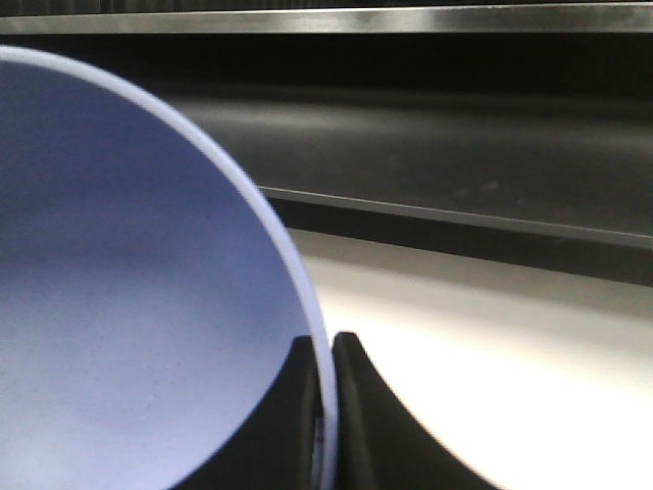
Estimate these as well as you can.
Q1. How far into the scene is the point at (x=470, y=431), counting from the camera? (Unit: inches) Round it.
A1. Around 14 in

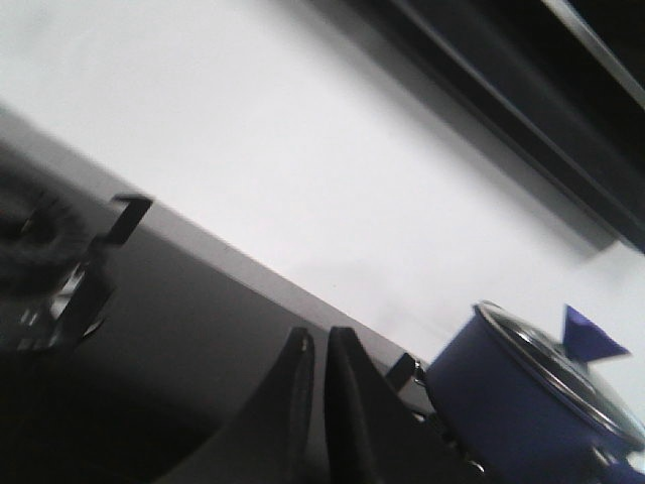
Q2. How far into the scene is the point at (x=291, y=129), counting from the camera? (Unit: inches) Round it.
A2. Around 23 in

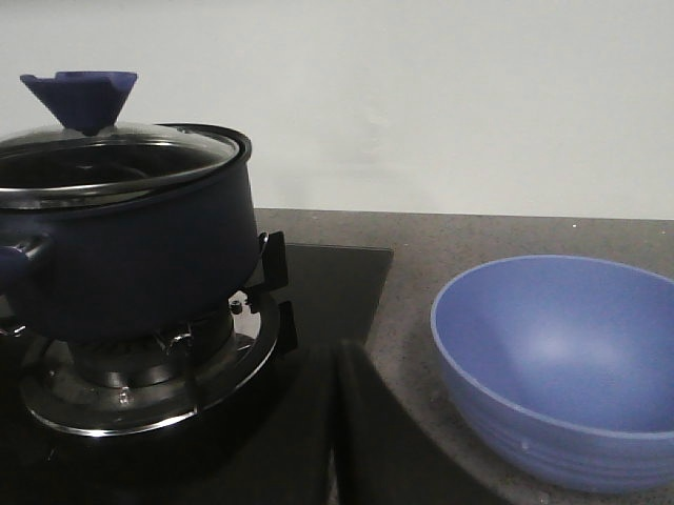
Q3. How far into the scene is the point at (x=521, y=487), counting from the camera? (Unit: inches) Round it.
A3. Around 10 in

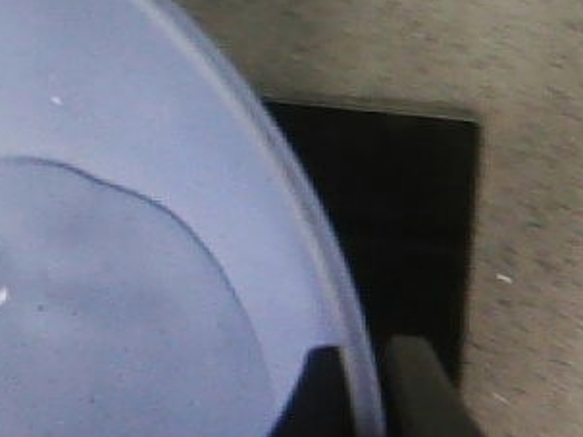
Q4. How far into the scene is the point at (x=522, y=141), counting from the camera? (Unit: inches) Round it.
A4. Around 15 in

